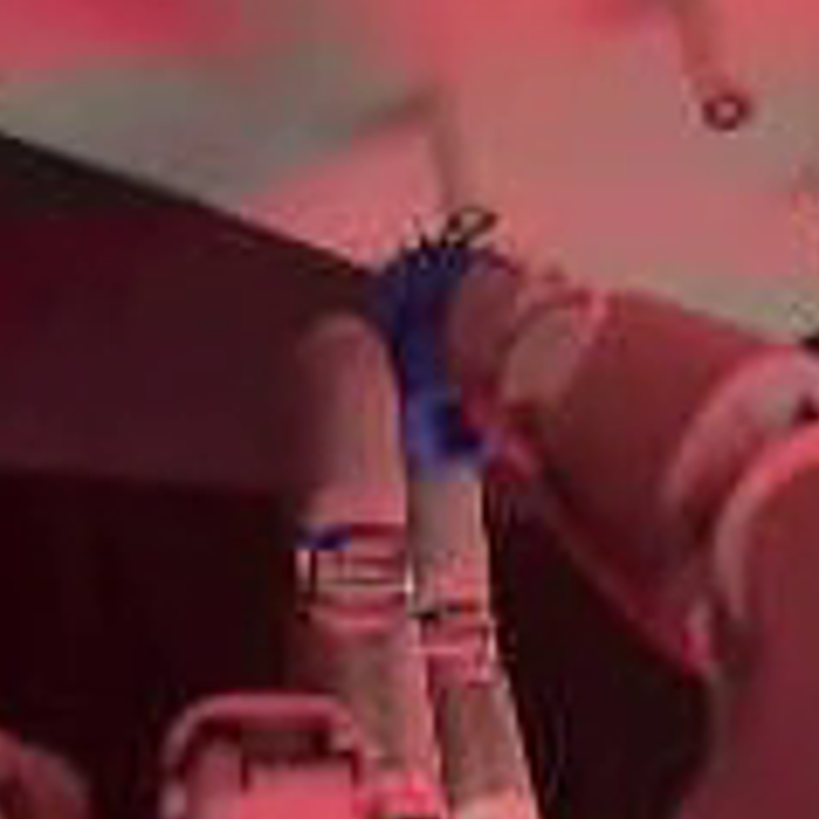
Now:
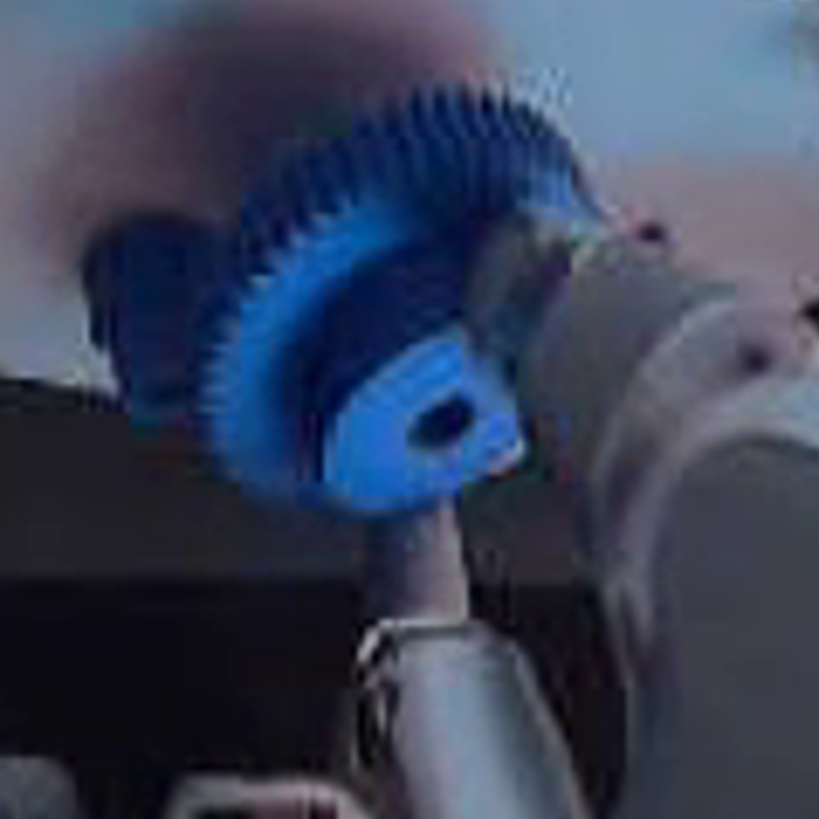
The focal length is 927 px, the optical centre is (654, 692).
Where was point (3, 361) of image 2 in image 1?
[283, 201]
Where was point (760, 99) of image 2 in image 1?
out of view
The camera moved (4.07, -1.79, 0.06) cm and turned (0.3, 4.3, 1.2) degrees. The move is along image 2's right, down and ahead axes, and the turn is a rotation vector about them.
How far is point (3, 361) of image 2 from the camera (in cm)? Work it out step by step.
Same point in image 1: (283, 201)
Lens distortion: too large to triangulate
Depth by eye: about 13.8 cm
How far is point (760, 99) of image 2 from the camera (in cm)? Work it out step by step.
Same point in image 1: out of view, so can't triangulate
Depth by eye: about 15.2 cm
